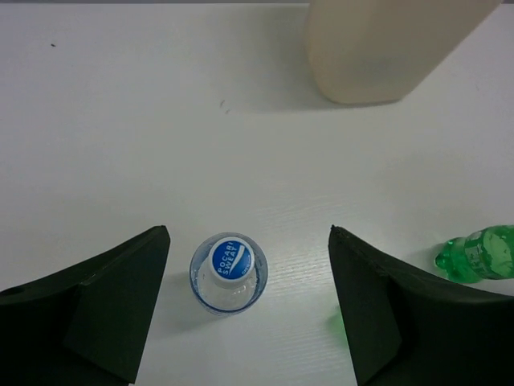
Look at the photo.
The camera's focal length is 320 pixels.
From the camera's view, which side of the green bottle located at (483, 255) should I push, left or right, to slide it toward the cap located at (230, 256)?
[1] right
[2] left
1
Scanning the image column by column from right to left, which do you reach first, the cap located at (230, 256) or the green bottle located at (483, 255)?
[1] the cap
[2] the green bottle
2
